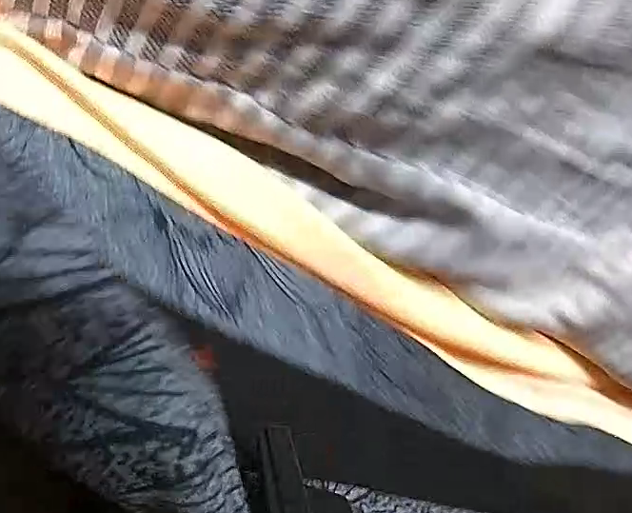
Q1. Please report the distance between the lens and the yellow-orange sheet at pixel [206, 178]. Give it in centimetres. Format: JSON
A1. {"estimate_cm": 21.6}

Q2. How far is pixel [101, 23] from me, looking through this camera? Give it in centimetres. Format: JSON
A2. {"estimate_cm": 17.5}

Q3. As seen in the photo, which lies farther from the camera: pixel [355, 200] or pixel [579, 41]? Format: JSON
A3. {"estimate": "pixel [355, 200]"}

Q4. farther from camera: pixel [609, 295] or pixel [595, 37]? Format: JSON
A4. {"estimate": "pixel [609, 295]"}

Q5. Work out how far pixel [106, 68] is from the camera's viewpoint. Give it in centimetres. Format: JSON
A5. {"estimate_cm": 19.1}

Q6. Pixel [94, 79] is how far from the camera? Give it in centimetres. Format: JSON
A6. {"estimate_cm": 19.7}

